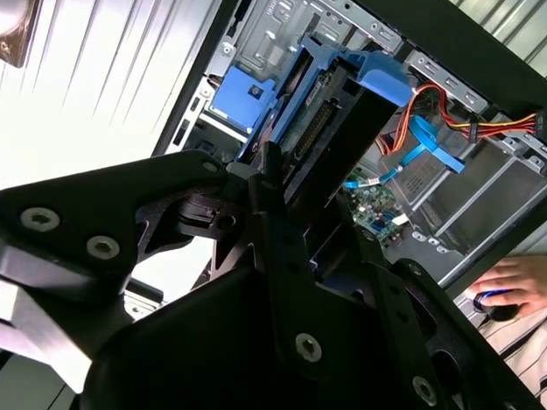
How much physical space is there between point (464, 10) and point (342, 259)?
1.403 feet

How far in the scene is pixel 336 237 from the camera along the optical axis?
12.9 centimetres

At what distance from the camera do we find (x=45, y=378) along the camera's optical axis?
4.280 ft

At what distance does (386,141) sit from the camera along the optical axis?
16.21 inches

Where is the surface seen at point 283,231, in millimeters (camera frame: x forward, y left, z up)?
(95, -3, -7)

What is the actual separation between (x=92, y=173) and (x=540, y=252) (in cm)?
69.1

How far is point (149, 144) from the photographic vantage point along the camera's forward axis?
0.493 metres

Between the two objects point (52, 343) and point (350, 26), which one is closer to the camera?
point (52, 343)

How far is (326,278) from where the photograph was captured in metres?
0.124

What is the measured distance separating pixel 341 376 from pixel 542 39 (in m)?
0.526

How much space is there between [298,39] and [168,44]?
0.227 metres

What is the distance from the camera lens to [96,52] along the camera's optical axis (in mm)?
432

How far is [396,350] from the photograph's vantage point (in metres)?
0.076

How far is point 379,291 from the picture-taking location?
0.093m

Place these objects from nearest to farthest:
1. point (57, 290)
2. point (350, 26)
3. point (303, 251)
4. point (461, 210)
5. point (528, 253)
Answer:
1. point (57, 290)
2. point (303, 251)
3. point (350, 26)
4. point (461, 210)
5. point (528, 253)

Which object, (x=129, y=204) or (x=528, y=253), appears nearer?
(x=129, y=204)

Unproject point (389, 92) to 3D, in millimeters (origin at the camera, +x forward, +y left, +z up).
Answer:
(112, -38, 37)

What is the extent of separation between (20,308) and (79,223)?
0.065 ft

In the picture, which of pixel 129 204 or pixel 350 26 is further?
pixel 350 26

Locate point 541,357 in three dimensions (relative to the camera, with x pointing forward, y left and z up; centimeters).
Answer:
(66.0, -51.6, -29.4)

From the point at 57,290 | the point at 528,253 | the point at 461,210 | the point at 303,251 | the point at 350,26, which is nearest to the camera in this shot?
the point at 57,290

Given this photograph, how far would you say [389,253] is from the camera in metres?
0.532

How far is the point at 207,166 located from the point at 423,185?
319 mm
